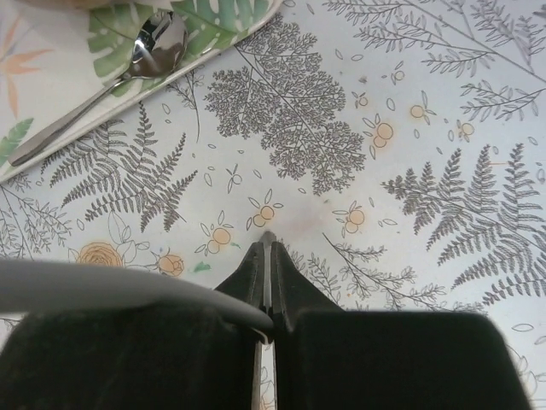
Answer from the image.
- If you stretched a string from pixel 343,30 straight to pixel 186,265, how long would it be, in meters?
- 0.195 m.
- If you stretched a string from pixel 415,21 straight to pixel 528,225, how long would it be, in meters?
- 0.151 m.
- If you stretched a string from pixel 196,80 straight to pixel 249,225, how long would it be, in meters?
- 0.109 m.
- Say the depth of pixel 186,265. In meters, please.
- 0.242 m.
